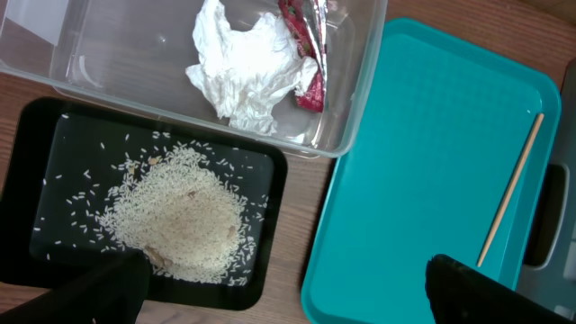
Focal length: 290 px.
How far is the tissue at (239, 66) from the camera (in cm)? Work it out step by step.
True span ≈ 12.4 cm
Edge pixels: (199, 57), (308, 84)
Span in the image = sqrt((308 - 199)^2 + (84 - 57)^2) = 112 px
Depth = focal length * true span / span in the image = 290 * 12.4 / 112 = 32.1 cm
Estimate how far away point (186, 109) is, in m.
0.343
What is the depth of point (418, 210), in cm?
39.8
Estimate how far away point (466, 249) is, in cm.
41.2
